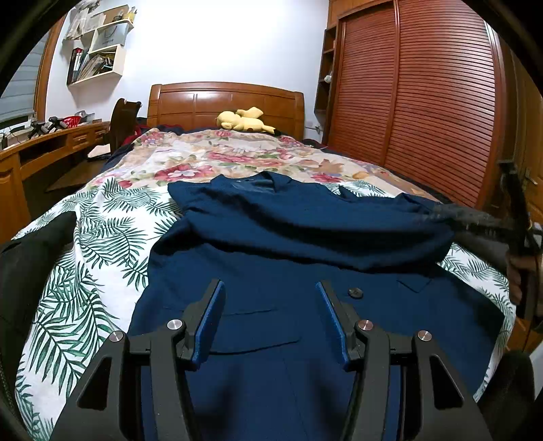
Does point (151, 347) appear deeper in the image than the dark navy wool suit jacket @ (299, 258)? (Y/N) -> N
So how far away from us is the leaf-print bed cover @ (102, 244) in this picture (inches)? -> approximately 10.0 inches
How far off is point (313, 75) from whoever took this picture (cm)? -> approximately 153.7 centimeters
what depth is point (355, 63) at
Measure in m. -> approximately 1.065 meters
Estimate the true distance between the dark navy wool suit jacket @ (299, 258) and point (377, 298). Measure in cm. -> approximately 11.7 centimeters
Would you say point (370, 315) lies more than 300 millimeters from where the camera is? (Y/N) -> N
